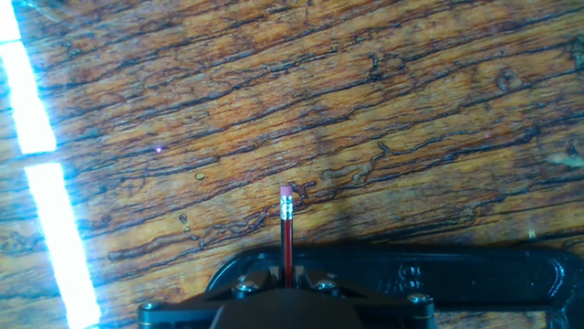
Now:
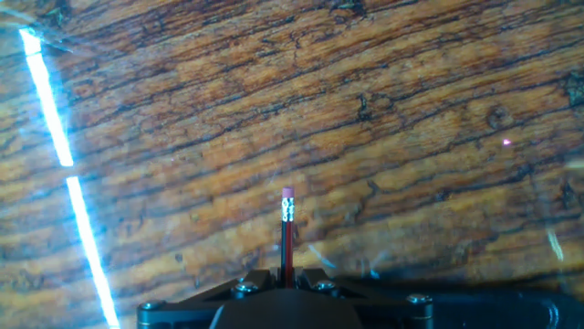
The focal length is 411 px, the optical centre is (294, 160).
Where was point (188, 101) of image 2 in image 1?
[195, 58]
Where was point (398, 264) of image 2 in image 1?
[407, 225]
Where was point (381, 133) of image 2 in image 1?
[393, 94]
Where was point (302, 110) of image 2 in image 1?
[313, 69]
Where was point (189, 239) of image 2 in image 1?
[194, 200]
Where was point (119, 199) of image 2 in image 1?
[120, 158]
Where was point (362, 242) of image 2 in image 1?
[371, 203]
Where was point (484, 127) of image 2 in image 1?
[493, 89]
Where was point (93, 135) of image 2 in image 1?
[94, 91]
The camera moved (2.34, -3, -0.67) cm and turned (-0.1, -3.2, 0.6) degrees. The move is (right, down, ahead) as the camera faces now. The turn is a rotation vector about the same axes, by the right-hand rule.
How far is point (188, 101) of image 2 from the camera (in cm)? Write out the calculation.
Same point in image 1: (195, 58)
Lens distortion: small
With the camera's turn undone = (195, 58) rotated by (0.1, 3.2, -0.6) degrees = (218, 59)
Parallax in y = 59 − 101 = -42 px
Pixels from centre = 59 − 160 = -101 px
Depth = (focal length × move down − pixels from centre × move ahead) / parallax = (411 × (-3) − (-101) × (-0.67)) / (-42) = (-1233 − 67.67) / (-42) = -1300.67 / (-42) = 31.0 cm
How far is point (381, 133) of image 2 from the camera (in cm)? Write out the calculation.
Same point in image 1: (393, 94)
Lens distortion: small
With the camera's turn undone = (393, 94) rotated by (0.1, 3.2, -0.6) degrees = (417, 91)
Parallax in y = 91 − 133 = -42 px
Pixels from centre = 91 − 160 = -69 px
Depth = (focal length × move down − pixels from centre × move ahead) / parallax = (411 × (-3) − (-69) × (-0.67)) / (-42) = (-1233 − 46.23) / (-42) = -1279.23 / (-42) = 30.5 cm
